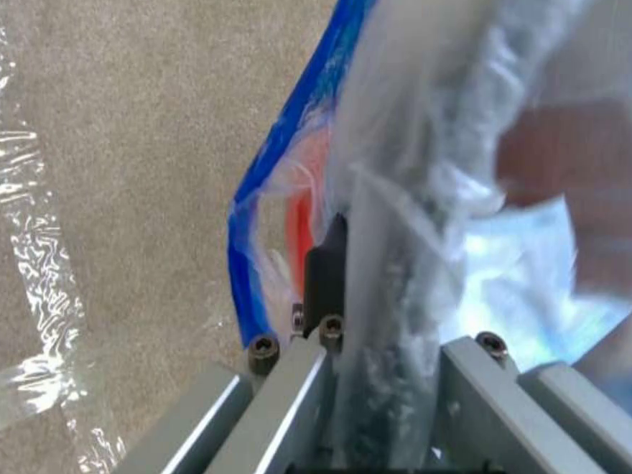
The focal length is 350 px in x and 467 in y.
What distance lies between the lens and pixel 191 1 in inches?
15.78

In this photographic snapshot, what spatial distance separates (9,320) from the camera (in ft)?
1.146

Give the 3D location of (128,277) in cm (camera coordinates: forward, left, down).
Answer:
(38.3, 20.7, 3.3)

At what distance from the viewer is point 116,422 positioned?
38.2cm

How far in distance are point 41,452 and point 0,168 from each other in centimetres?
22.1

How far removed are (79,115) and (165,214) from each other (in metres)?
0.114

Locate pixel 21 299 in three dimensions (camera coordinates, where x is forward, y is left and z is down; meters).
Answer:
(0.352, 0.299, 0.047)

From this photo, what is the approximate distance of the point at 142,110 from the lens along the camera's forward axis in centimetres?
38.5

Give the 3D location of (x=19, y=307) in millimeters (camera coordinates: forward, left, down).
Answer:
(352, 301, 54)

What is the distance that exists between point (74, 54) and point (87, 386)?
0.263 metres

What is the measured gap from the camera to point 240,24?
16.53 inches

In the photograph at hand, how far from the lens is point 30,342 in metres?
0.355

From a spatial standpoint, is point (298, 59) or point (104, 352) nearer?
point (104, 352)

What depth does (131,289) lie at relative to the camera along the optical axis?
1.263 feet

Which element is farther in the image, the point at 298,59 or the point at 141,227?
the point at 298,59

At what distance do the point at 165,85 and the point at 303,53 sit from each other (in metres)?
0.171

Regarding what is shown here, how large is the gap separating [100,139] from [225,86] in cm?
14.2

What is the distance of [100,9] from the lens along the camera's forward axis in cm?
37.0

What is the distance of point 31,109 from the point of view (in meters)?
0.351

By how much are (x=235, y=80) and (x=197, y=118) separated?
0.058 metres
